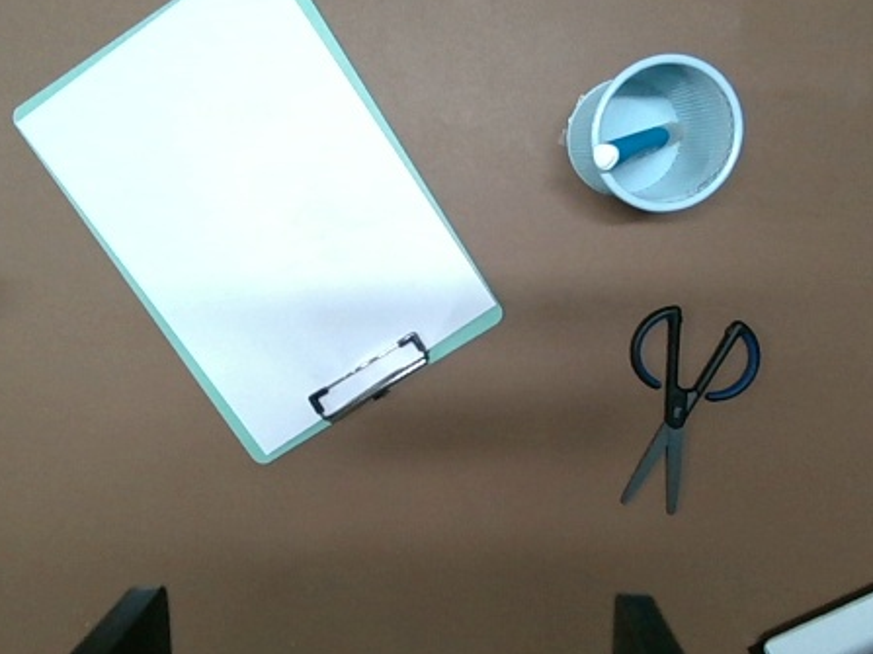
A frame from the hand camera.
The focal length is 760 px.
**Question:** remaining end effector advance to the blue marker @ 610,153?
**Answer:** 11.3 in.

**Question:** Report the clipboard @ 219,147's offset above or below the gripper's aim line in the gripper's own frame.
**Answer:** 5.9 in up.

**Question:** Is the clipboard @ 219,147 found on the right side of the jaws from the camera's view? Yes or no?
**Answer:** No.

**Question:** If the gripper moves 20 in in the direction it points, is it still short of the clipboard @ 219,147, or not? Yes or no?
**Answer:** No.

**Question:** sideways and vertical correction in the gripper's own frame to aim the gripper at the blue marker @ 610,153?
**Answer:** 4.2 in to the right; 5.2 in up.

